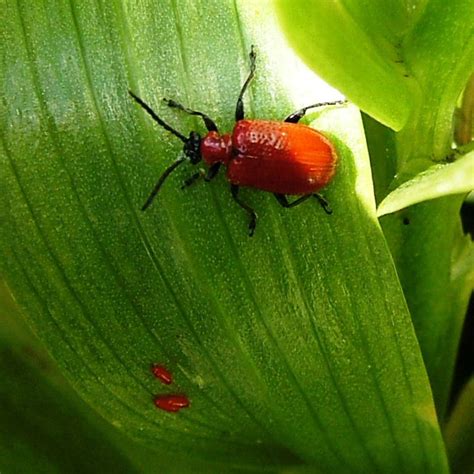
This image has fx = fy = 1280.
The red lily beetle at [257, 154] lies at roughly 2.6 inches from the camera.
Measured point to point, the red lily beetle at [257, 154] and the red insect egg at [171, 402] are 0.5 inches apart.
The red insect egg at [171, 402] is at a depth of 2.5 inches.
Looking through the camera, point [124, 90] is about 2.3 inches away.
